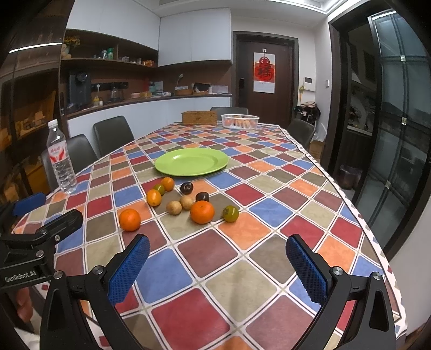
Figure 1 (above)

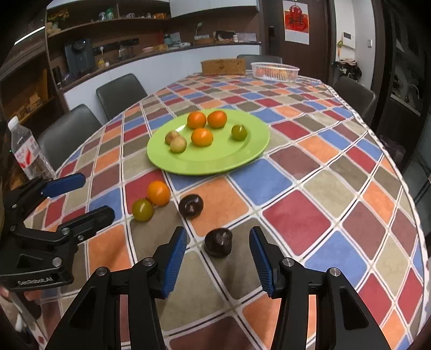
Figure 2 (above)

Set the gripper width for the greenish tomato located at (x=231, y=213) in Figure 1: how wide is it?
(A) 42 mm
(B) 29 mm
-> (B) 29 mm
